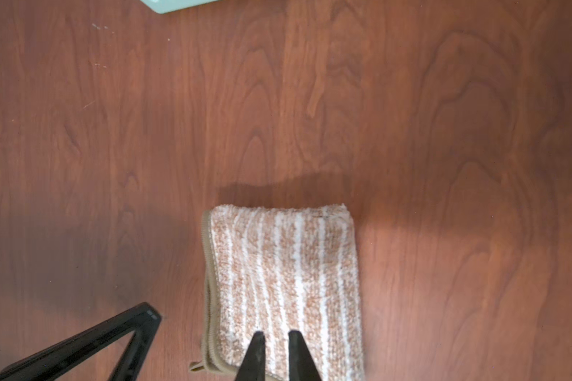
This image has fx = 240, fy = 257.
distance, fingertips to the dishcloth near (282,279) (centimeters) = 7.1
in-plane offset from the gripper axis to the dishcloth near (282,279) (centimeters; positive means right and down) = [-0.1, 2.5]
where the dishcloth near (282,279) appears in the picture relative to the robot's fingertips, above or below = above
